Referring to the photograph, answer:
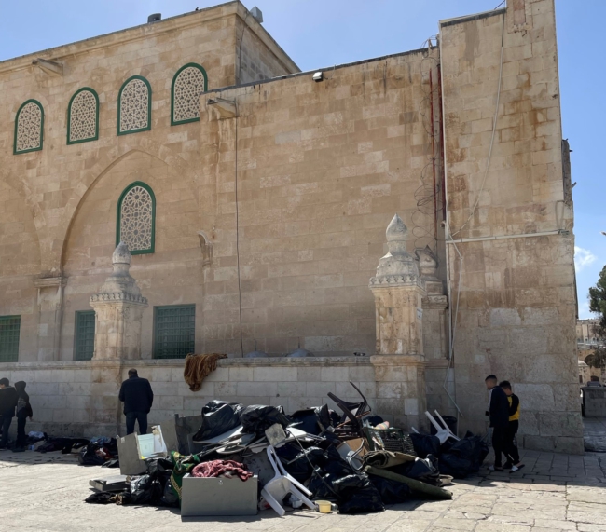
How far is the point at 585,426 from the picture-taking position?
627 inches

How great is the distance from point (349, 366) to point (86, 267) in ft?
28.2

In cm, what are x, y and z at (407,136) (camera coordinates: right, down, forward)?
(204, -252, 1259)

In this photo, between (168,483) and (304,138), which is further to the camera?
(304,138)

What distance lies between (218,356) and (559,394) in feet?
18.2

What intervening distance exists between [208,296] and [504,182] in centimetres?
642

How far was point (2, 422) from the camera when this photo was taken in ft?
38.1

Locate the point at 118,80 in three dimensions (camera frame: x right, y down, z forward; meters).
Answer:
(-4.53, -4.57, 15.93)

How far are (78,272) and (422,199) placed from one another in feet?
28.1

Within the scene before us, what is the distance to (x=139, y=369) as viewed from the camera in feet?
37.0

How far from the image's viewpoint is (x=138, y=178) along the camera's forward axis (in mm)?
15547

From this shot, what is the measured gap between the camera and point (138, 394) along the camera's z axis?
10102 mm

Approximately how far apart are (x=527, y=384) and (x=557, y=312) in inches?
50.1

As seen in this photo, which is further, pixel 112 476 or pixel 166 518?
pixel 112 476

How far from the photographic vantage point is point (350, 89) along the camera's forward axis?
1317 cm

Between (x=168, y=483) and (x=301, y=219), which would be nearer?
(x=168, y=483)

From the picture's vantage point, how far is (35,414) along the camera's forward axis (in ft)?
39.1

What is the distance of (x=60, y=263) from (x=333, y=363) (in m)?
8.94

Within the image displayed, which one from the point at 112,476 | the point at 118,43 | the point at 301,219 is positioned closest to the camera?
the point at 112,476

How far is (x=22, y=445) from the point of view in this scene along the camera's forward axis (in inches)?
443

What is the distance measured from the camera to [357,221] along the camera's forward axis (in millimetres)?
12781

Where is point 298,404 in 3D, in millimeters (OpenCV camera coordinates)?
(-64, 2122, 9891)

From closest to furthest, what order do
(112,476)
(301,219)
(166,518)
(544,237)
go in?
(166,518)
(112,476)
(544,237)
(301,219)
